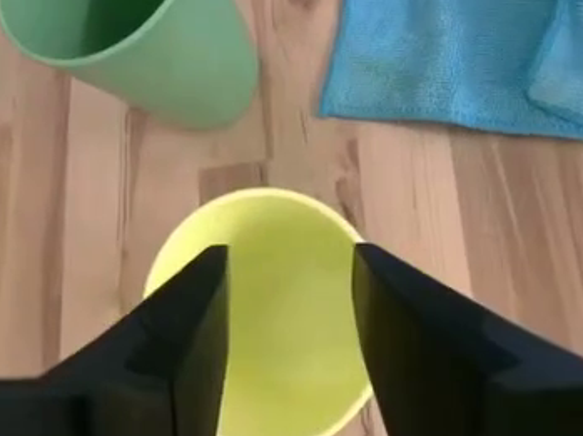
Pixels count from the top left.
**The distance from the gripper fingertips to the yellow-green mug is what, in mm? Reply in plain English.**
The yellow-green mug sits 155 millimeters from the gripper's fingertips.

